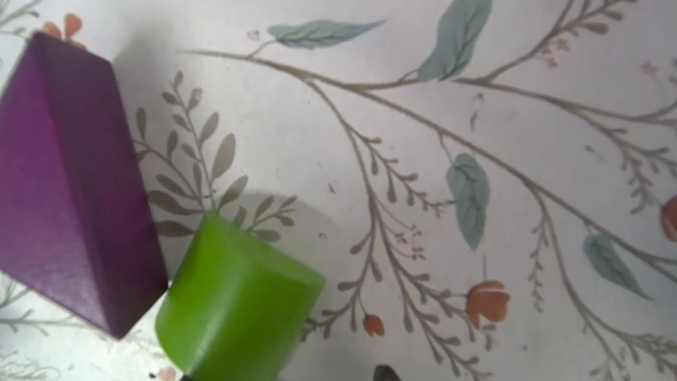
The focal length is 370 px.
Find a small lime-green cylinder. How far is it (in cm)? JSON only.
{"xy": [237, 305], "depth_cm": 8.2}
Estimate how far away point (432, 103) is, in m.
0.096
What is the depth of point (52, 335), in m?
0.103
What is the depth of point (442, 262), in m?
0.099
